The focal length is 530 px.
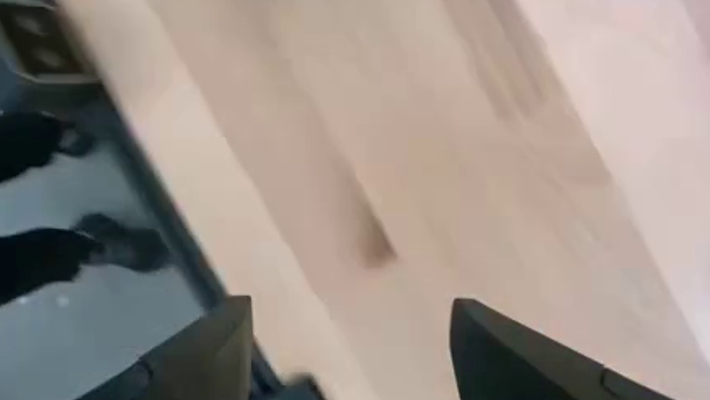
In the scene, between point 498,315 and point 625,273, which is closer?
point 498,315

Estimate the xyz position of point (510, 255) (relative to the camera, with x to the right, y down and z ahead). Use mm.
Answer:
(68, 25, 240)

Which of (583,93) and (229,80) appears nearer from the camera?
(583,93)

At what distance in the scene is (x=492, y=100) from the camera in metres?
0.229

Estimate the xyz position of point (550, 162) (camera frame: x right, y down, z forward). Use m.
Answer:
(0.081, -0.015, 0.229)

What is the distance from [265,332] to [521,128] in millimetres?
161

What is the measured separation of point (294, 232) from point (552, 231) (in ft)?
0.386

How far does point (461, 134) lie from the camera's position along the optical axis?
0.234 metres

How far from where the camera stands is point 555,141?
0.227m

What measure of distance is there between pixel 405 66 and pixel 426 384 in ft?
0.501

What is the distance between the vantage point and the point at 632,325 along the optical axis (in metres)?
0.236

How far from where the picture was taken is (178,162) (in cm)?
26.6

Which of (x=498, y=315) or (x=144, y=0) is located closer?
(x=498, y=315)

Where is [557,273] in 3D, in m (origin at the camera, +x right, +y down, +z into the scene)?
(0.088, 0.033, 0.238)

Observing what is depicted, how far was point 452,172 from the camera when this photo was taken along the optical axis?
23.8cm

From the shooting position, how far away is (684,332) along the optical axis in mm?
232

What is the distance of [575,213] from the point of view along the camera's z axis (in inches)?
9.10

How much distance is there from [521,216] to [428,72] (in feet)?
0.243

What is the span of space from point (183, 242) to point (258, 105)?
0.282 feet

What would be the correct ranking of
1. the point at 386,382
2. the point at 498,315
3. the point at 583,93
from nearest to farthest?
the point at 498,315 → the point at 583,93 → the point at 386,382

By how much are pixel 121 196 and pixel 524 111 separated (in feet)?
0.699

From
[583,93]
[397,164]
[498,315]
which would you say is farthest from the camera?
[397,164]

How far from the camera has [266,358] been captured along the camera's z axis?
0.280m
